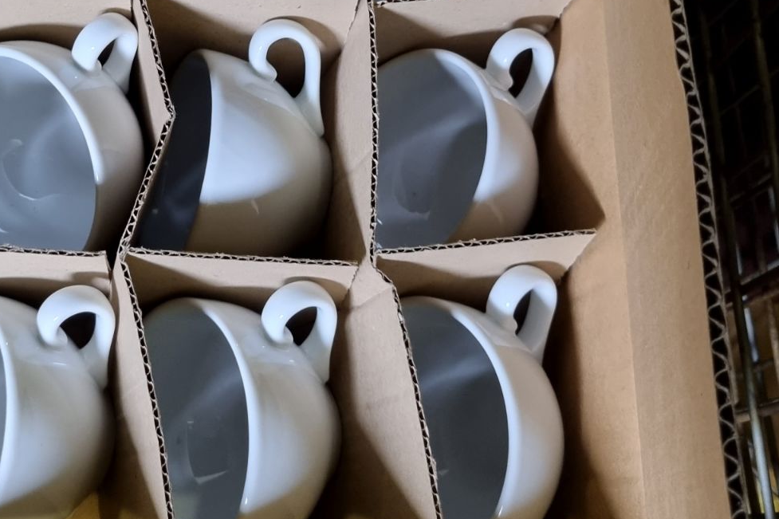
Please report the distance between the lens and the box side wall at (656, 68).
48.4 cm
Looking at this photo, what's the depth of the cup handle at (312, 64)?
56.3 cm
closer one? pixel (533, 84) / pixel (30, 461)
pixel (30, 461)
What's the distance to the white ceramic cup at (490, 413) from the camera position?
55.2 cm
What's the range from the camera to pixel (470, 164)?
56.8 cm
